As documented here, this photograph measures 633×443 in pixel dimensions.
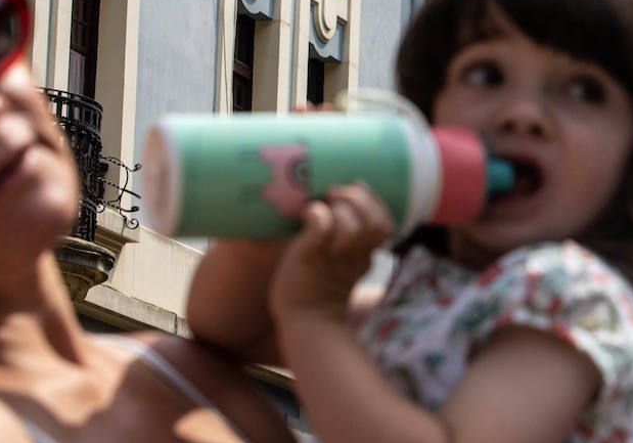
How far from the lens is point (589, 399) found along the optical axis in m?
2.32

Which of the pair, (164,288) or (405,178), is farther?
(164,288)

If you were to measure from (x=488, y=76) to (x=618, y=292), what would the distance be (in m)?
0.31

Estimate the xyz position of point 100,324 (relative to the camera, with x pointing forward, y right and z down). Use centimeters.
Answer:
(1767, -177, 85)

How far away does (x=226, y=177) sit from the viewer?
7.21 feet

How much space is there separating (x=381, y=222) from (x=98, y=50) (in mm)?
15951

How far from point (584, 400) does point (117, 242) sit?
15.6 metres

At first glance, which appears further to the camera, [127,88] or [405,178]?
[127,88]

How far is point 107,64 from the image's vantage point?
17946 mm

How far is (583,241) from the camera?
2485 millimetres

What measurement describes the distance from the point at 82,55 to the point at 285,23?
3287 mm

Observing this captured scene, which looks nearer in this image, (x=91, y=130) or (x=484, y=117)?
(x=484, y=117)

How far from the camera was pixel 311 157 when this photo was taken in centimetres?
224

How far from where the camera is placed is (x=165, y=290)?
18759 mm

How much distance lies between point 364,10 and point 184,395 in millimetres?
20487

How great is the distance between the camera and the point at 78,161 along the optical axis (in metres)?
16.4

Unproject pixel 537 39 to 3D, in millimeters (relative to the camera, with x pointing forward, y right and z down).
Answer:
(2443, 254, -209)

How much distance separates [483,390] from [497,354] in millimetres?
69

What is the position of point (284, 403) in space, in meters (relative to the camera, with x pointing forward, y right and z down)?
(20.88, -0.31, 1.77)

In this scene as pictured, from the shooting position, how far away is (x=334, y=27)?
22.0 metres

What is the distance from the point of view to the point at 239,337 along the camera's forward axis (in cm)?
261
